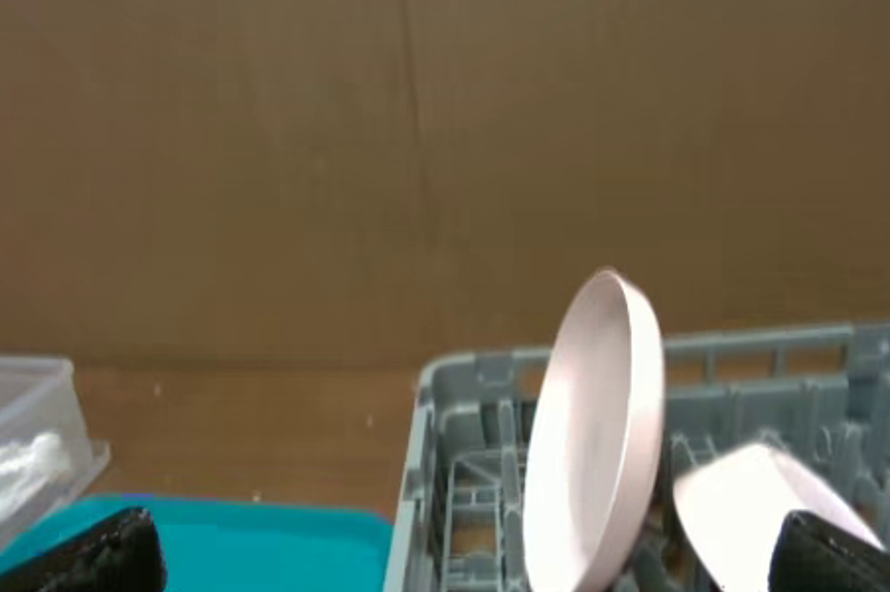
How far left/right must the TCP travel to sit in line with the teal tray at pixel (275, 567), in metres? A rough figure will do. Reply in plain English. Seen from the wrist camera, the teal tray at pixel (275, 567) is offset from the fingertips by 0.14 metres left.
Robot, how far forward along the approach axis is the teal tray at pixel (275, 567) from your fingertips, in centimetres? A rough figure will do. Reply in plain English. The forward distance from the fingertips along the tool axis to the teal tray at pixel (275, 567) is 26 centimetres.
